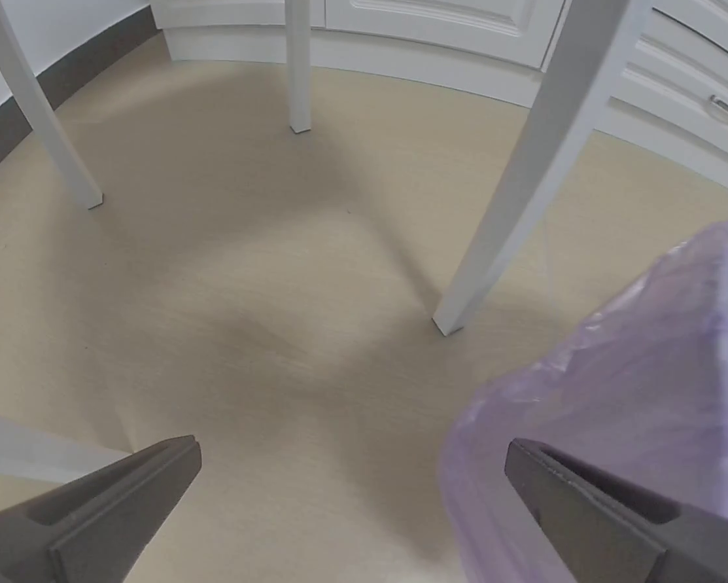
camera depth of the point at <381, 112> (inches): 20.7
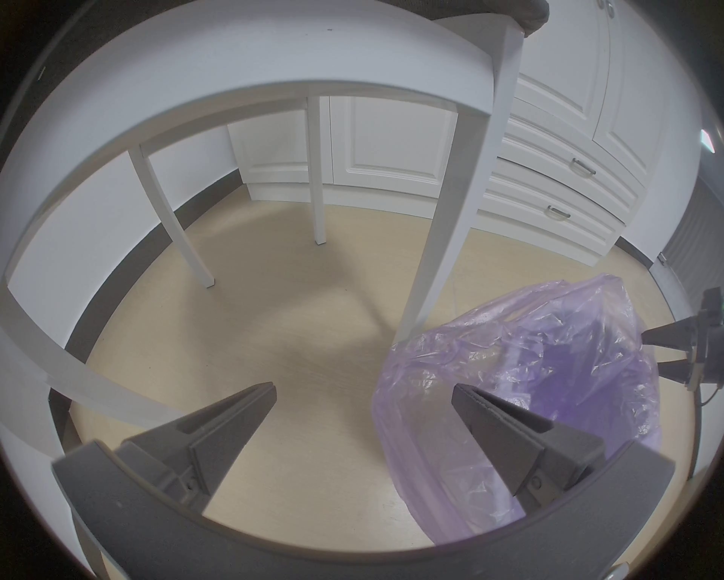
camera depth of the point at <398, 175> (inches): 21.9
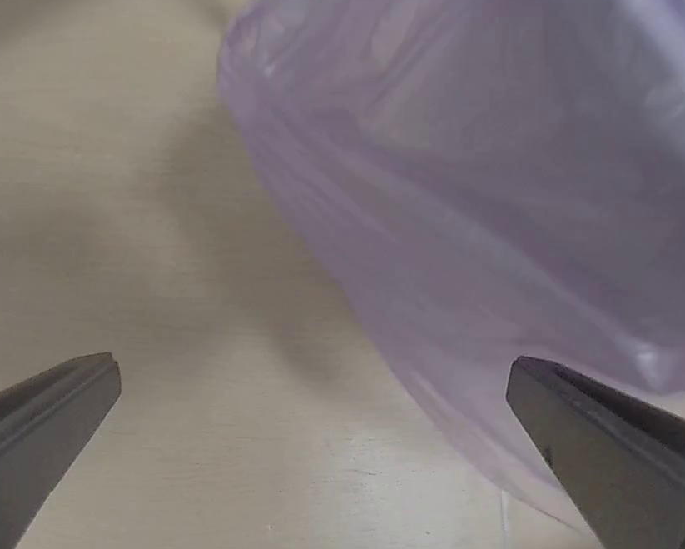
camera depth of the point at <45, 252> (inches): 9.5
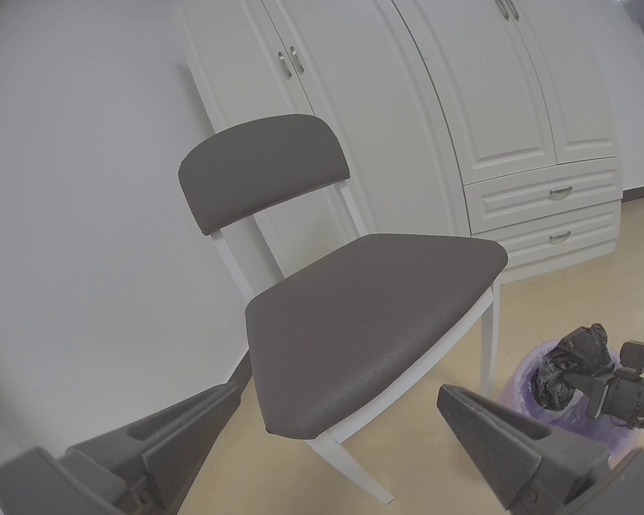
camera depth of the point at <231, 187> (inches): 17.4
